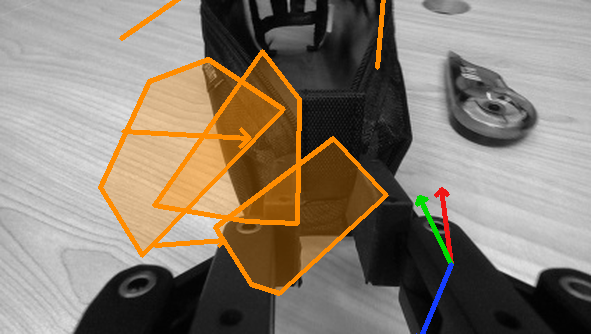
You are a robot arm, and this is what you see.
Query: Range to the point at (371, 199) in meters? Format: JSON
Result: {"answer_m": 0.077}
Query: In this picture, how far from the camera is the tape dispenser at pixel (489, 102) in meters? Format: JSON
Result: {"answer_m": 0.200}
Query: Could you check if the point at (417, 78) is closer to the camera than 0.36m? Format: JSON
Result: {"answer": true}
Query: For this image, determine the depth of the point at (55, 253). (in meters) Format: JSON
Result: {"answer_m": 0.154}
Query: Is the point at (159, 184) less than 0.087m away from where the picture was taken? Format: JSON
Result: {"answer": false}
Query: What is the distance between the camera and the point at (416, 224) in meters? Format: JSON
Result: {"answer_m": 0.073}
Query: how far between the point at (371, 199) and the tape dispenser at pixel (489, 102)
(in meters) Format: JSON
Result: {"answer_m": 0.172}
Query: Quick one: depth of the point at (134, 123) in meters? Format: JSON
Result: {"answer_m": 0.221}
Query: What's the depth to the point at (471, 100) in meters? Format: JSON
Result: {"answer_m": 0.203}
